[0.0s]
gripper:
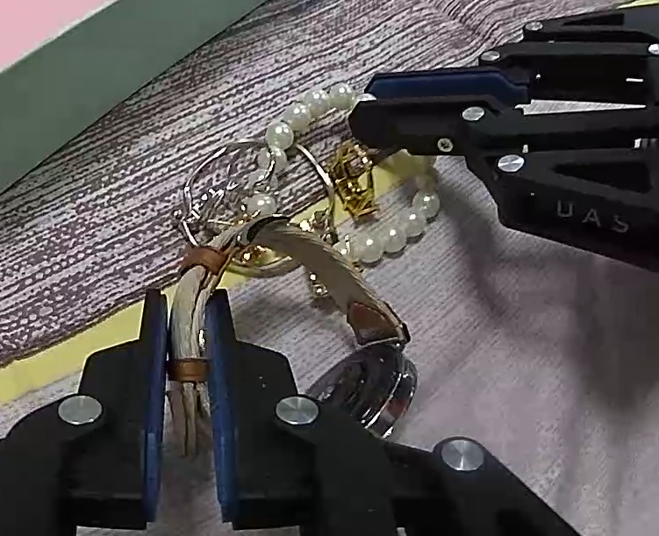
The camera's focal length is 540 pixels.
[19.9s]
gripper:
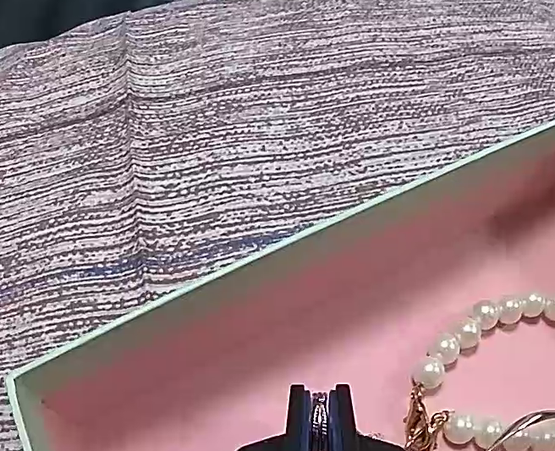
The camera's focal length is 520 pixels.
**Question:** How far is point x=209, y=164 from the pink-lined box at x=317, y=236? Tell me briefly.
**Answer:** Best guess: 3.4 inches.

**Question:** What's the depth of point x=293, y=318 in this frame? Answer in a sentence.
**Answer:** It's roughly 5.9 inches from the lens.

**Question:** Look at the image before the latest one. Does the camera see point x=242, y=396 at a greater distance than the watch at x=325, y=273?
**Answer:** No

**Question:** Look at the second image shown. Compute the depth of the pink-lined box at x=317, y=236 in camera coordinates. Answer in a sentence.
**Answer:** The depth is 4.8 inches.

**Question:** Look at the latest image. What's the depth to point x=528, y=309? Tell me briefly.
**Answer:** Maybe 6.1 inches.

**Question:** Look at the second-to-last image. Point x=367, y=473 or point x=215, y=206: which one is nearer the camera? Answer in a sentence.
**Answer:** It's point x=367, y=473.

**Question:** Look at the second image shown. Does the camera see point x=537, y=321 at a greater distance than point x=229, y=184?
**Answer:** No

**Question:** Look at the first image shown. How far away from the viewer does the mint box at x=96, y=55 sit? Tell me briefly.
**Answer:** Roughly 5.8 inches.

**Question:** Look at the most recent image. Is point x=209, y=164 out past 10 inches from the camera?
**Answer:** No

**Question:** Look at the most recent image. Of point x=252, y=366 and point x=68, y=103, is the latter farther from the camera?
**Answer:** Yes

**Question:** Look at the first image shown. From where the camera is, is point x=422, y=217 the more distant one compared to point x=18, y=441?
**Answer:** Yes

